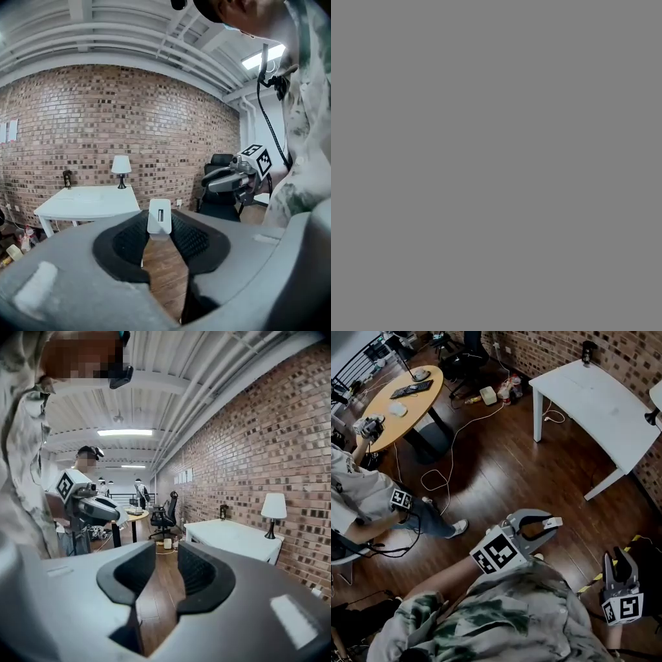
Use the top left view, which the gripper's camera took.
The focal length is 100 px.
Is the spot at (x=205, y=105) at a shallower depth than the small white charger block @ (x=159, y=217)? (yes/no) no
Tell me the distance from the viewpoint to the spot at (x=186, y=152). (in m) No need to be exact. 1.41 m
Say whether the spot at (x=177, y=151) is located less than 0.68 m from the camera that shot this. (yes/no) no
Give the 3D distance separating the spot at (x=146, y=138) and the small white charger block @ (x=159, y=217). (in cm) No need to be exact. 112 cm
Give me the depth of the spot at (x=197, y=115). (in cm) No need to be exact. 143 cm
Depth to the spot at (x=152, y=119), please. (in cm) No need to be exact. 113 cm
